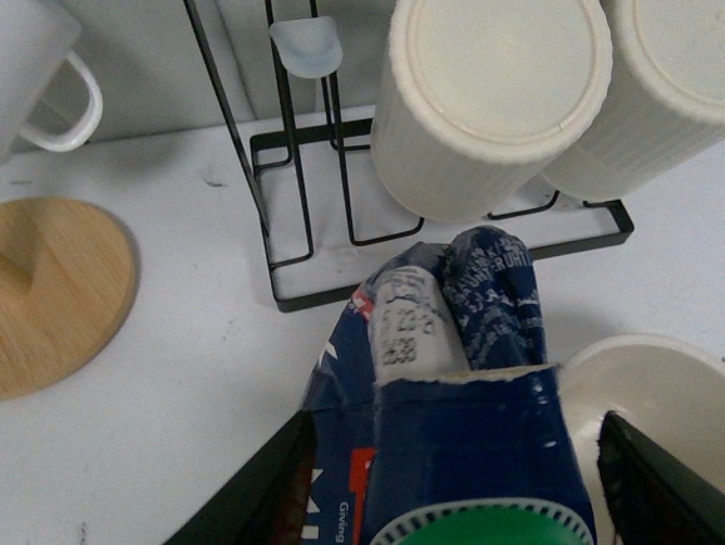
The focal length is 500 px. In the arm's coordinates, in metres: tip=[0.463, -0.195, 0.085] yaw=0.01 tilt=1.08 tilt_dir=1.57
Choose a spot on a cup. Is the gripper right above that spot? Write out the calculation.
Cup: pixel (677, 415)
Going straight down, the gripper lands at: (445, 414)
Offset right in the image ≈ 0.120 m
Offset up in the image ≈ 0.043 m
Image right, in the arm's axes = (cos(yaw), sin(yaw)) = (cos(0.01), sin(0.01)) = (1.000, 0.010)
Image up, in the arm's axes = (-sin(yaw), cos(yaw)) = (-0.010, 1.000)
Move = offset right × image right + offset up × image up = 0.120 × (1.000, 0.010) + 0.043 × (-0.010, 1.000) = (0.120, 0.044) m
New position = tip + move = (0.463, -0.195) + (0.120, 0.044) = (0.583, -0.151) m
Distance to move = √(0.120² + 0.044²) = 0.128 m
Lined up (within 0.02 m)? 0.128 ≥ 0.02, so no
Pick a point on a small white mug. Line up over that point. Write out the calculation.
Small white mug: pixel (38, 63)
Going straight down, the gripper lands at: (445, 414)
Offset right in the image ≈ -0.149 m
Offset up in the image ≈ 0.141 m
Image right, in the arm's axes = (cos(yaw), sin(yaw)) = (cos(0.01), sin(0.01)) = (1.000, 0.010)
Image up, in the arm's axes = (-sin(yaw), cos(yaw)) = (-0.010, 1.000)
Move = offset right × image right + offset up × image up = -0.149 × (1.000, 0.010) + 0.141 × (-0.010, 1.000) = (-0.150, 0.140) m
New position = tip + move = (0.463, -0.195) + (-0.150, 0.140) = (0.313, -0.055) m
Distance to move = √((-0.150)² + 0.140²) = 0.205 m
Lined up already (within 0.02 m)? 0.205 ≥ 0.02, so no
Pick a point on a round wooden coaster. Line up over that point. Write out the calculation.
Round wooden coaster: pixel (50, 296)
Going straight down, the gripper lands at: (445, 414)
Offset right in the image ≈ -0.194 m
Offset up in the image ≈ 0.110 m
Image right, in the arm's axes = (cos(yaw), sin(yaw)) = (cos(0.01), sin(0.01)) = (1.000, 0.010)
Image up, in the arm's axes = (-sin(yaw), cos(yaw)) = (-0.010, 1.000)
Move = offset right × image right + offset up × image up = -0.194 × (1.000, 0.010) + 0.110 × (-0.010, 1.000) = (-0.195, 0.108) m
New position = tip + move = (0.463, -0.195) + (-0.195, 0.108) = (0.268, -0.087) m
Distance to move = √((-0.195)² + 0.108²) = 0.223 m
Lined up already (within 0.02 m)? 0.223 ≥ 0.02, so no
